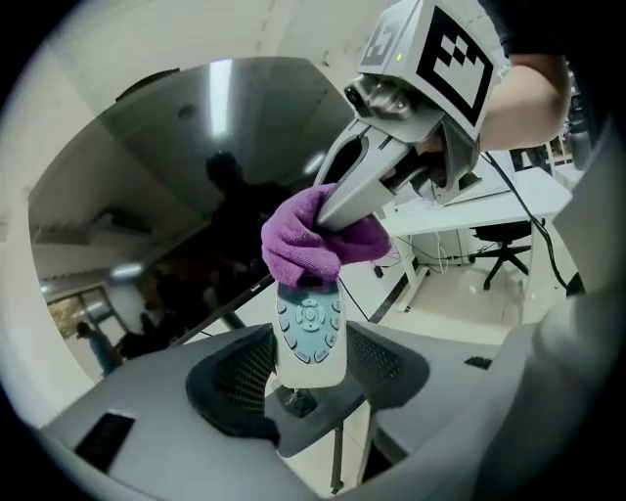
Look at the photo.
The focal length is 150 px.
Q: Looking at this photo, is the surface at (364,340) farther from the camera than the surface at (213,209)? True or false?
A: false
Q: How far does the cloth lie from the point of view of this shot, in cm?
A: 9.8
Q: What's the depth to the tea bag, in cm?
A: no tea bag in this image
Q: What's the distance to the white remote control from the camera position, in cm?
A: 9.9
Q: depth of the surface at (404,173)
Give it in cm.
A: 7.9
